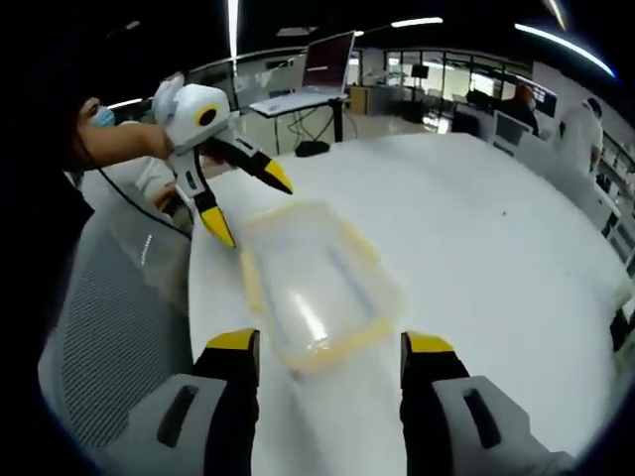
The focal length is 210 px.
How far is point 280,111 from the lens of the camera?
1.669 ft

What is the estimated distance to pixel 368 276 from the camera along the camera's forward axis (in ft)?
0.831

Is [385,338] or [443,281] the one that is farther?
[443,281]

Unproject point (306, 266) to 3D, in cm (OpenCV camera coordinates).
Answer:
(-2.6, 3.3, 27.1)

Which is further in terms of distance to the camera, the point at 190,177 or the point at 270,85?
the point at 270,85

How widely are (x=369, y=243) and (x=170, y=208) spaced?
0.706m

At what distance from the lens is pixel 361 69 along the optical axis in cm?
388.8

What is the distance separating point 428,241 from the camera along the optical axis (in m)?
0.287

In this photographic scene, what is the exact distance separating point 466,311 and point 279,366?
220 mm

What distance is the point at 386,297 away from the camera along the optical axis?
0.231 metres

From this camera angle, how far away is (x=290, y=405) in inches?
5.93

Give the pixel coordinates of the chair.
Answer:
[109, 306]

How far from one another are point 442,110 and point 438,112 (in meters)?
0.113

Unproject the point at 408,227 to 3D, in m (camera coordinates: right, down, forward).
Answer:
(0.129, -0.021, 0.312)

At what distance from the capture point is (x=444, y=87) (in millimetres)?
3110

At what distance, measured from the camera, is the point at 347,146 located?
591 mm

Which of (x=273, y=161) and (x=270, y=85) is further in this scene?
(x=270, y=85)

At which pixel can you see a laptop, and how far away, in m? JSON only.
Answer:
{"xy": [318, 69], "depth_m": 0.597}

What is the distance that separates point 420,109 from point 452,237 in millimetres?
4999
